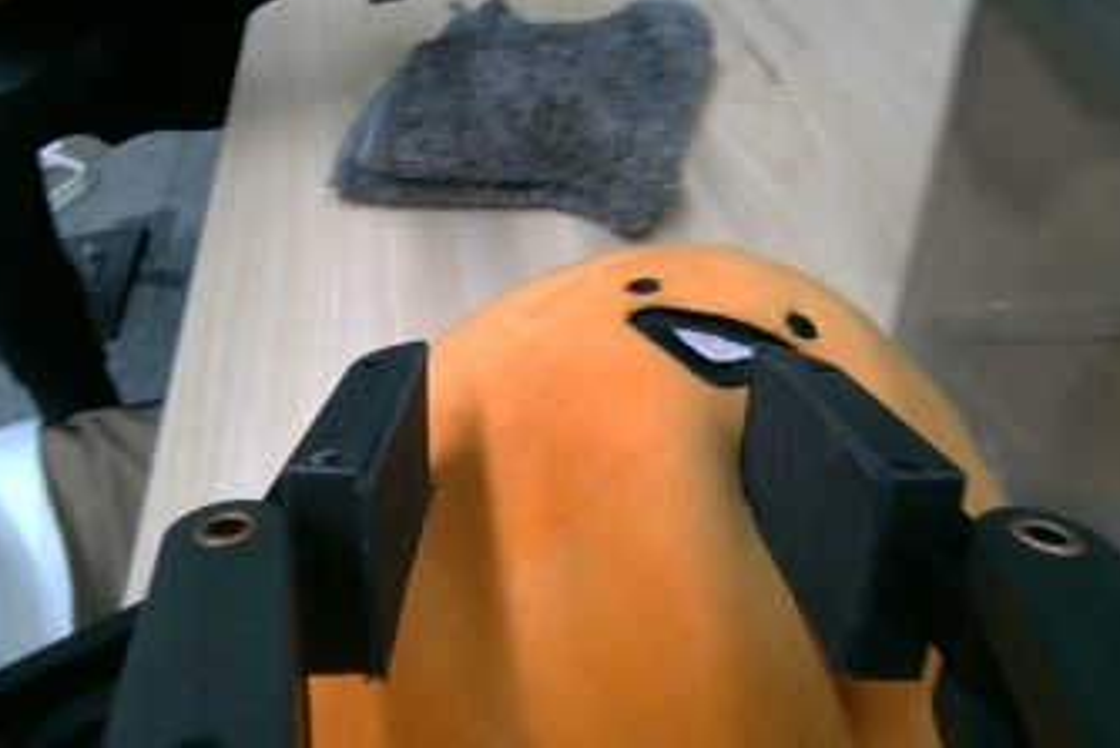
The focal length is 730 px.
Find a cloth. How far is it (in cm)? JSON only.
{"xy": [528, 115], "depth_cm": 27.4}
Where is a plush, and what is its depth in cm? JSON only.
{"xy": [601, 628], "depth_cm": 9.2}
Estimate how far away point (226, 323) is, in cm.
27.0
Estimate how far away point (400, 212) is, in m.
0.301
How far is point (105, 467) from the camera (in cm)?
32.3
